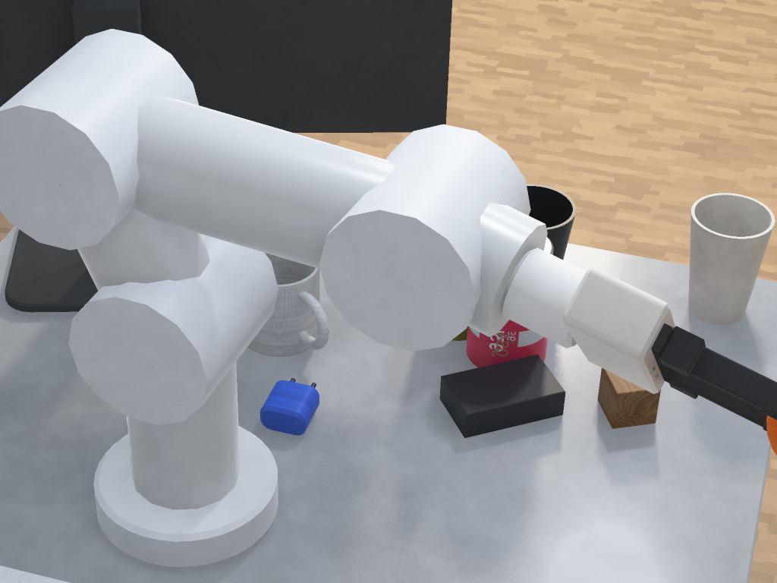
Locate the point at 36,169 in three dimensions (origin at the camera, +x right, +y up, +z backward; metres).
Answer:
(-0.233, 0.081, -1.092)

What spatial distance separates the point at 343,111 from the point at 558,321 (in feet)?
1.60

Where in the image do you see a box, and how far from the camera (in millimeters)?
(501, 395), 1392 millimeters

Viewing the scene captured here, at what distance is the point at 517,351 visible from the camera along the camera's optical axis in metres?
1.43

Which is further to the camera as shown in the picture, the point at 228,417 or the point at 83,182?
the point at 228,417

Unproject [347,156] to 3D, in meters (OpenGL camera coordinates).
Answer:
(-0.027, 0.091, -1.107)

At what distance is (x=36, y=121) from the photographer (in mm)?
1069

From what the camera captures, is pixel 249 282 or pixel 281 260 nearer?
pixel 249 282

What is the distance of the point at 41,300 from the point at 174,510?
33.9cm

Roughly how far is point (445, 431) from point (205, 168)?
0.40m

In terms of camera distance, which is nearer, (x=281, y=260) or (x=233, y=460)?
(x=233, y=460)

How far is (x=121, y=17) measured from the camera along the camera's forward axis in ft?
4.60

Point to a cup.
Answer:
(725, 256)

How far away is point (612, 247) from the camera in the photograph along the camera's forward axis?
273.0 cm

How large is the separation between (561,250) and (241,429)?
363 millimetres

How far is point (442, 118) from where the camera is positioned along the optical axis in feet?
4.95

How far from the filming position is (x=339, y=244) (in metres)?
1.08

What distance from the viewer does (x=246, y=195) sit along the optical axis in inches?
42.96

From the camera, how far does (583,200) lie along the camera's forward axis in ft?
9.33
